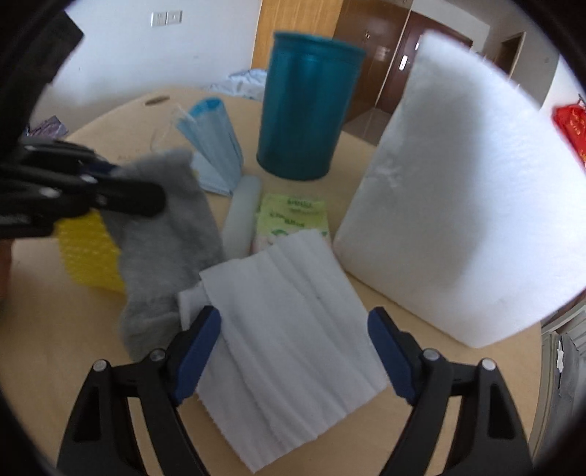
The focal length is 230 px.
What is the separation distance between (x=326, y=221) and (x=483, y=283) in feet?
0.380

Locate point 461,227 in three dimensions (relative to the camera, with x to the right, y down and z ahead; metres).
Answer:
(0.085, -0.011, 0.091)

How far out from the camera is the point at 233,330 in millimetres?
105

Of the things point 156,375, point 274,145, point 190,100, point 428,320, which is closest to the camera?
point 156,375

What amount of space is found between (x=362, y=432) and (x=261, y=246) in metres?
0.125

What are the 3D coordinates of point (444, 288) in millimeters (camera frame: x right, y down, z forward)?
(88, 23, 108)

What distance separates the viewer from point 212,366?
9.4cm

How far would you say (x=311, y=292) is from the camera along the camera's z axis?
0.120m

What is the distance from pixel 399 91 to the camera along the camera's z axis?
2.598 metres

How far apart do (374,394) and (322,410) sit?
0.101 feet

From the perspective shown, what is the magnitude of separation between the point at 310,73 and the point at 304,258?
12.8cm

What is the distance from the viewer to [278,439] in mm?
77

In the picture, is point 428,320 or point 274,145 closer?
point 428,320

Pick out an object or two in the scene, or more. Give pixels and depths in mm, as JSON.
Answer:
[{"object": "green tissue pack", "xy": [291, 216], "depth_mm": 160}, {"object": "white folded tissue sheet", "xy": [289, 330], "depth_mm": 109}, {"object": "pale translucent tube", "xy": [242, 216], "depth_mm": 151}]

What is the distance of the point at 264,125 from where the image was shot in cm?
16.6

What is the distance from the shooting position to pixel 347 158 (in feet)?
0.764

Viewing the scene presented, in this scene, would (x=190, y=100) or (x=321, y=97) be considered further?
(x=190, y=100)

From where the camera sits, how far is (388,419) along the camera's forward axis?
3.48 inches
